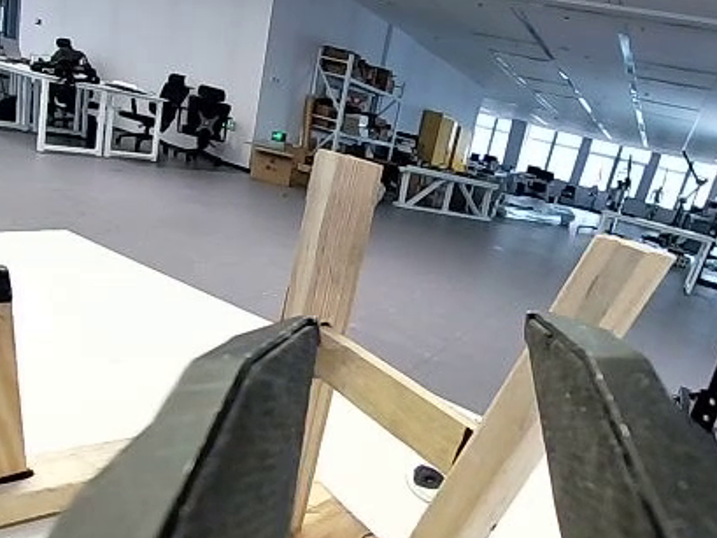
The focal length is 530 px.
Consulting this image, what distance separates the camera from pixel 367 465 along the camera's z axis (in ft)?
1.351

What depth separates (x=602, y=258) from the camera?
0.507ft

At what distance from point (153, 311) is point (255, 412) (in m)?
0.594

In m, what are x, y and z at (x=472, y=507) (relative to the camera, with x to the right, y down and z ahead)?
(0.042, 0.087, 0.187)

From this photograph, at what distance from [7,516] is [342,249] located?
23.9 centimetres

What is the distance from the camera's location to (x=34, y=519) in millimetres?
310

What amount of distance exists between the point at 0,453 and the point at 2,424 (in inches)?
0.67

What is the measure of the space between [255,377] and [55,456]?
341 mm

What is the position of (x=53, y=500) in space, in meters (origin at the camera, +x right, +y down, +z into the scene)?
(-0.176, 0.135, 0.318)

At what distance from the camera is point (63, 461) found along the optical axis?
0.342m

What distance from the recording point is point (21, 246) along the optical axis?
0.751 m

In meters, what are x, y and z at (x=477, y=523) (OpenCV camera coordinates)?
(0.044, 0.095, 0.191)

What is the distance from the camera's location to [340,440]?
1.438 feet

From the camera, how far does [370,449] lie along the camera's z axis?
1.422 feet

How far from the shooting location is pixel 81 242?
81.3 cm

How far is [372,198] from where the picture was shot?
259 millimetres
